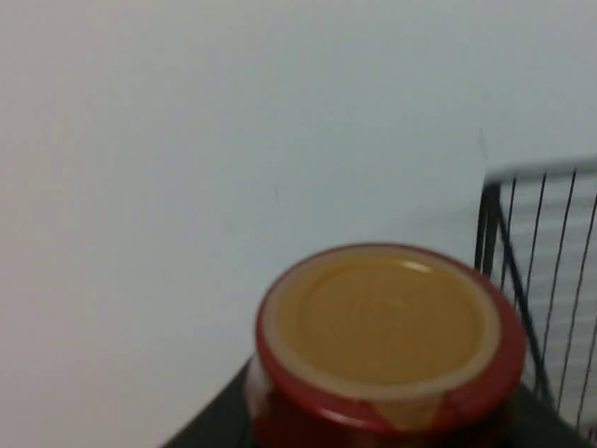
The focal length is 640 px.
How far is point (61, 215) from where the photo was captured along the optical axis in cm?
29.1

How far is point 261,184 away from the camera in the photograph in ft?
0.961

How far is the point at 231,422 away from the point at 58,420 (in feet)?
0.994

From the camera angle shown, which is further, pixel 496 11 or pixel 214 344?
pixel 214 344

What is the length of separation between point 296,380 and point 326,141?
0.730 ft

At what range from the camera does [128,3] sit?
24.9 centimetres

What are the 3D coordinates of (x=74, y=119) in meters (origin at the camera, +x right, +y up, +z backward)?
(-0.090, 0.042, -0.270)

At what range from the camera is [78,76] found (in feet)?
0.858

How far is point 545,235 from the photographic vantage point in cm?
33.1

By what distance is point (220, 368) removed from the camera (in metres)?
0.348

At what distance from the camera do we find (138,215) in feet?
0.967

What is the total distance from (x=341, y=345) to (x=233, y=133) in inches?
8.43

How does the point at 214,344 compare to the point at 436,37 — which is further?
the point at 214,344

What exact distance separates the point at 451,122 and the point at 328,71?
0.063 metres

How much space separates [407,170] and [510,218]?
6.7 centimetres

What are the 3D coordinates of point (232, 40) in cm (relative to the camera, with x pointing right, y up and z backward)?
(-2.6, 7.3, -25.9)

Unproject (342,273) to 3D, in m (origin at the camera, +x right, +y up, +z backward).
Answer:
(0.006, -0.007, -0.085)

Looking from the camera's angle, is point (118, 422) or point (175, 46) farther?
point (118, 422)

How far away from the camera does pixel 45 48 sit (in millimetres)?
255

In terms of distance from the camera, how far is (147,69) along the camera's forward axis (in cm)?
26.2

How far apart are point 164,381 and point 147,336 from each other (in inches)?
1.27
